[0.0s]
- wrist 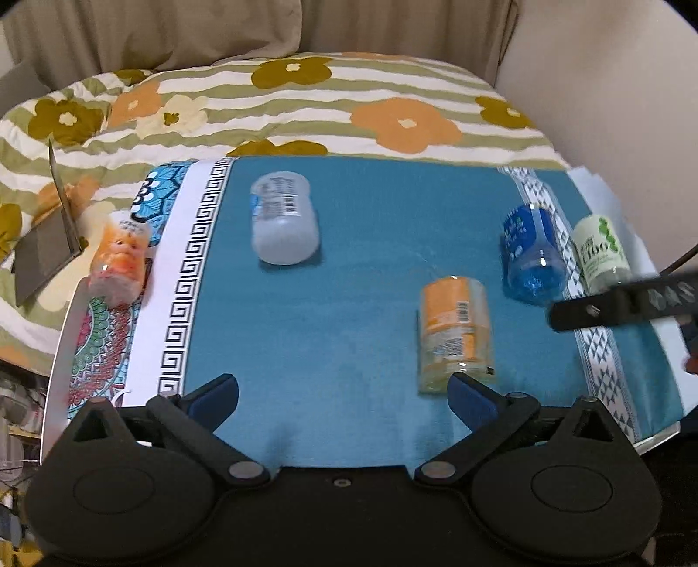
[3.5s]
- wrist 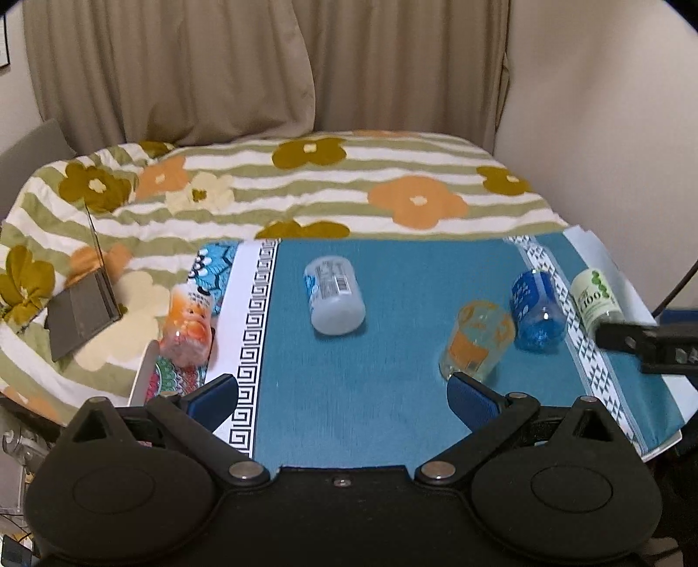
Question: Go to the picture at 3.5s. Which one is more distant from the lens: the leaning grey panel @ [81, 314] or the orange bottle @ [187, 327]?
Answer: the leaning grey panel

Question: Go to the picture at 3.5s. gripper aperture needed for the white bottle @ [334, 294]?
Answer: 5.5 cm

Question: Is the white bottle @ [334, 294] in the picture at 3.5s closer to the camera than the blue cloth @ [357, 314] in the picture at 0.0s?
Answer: nope

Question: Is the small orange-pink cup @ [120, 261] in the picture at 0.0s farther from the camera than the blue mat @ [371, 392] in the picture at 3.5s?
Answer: nope

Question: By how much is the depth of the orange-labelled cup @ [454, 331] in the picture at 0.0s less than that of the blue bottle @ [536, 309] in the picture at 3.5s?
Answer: 10.7 cm

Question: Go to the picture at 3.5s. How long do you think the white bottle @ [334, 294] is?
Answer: 9.2 cm

